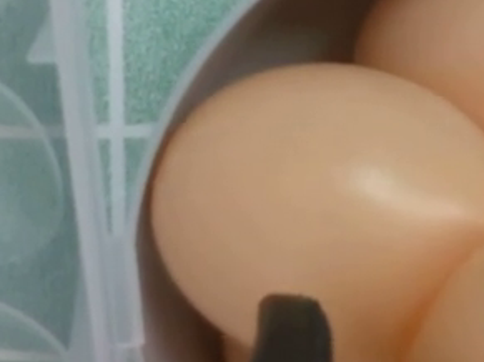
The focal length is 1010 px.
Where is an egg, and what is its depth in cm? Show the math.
Position in the image: (333, 183)
Edges: (217, 328), (420, 88)
Size in the image = sqrt((420 - 217)^2 + (328 - 88)^2) = 314 px
True size: about 4.5 cm
Depth = focal length * true size / size in the image = 1010 * 4.5 / 314 = 14.5 cm
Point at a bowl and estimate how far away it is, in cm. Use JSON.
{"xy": [306, 15], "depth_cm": 17.5}
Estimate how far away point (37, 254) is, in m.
0.194
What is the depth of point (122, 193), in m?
0.191
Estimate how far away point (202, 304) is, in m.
0.145
